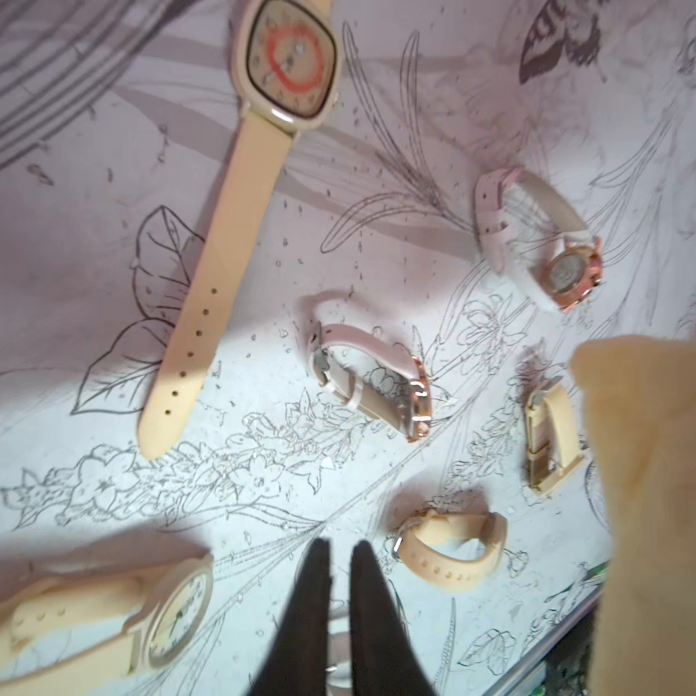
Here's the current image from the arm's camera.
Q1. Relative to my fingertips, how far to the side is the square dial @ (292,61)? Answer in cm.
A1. left by 1.6 cm

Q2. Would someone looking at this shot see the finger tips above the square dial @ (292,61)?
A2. no

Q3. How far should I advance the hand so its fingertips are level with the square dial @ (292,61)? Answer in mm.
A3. 84 mm

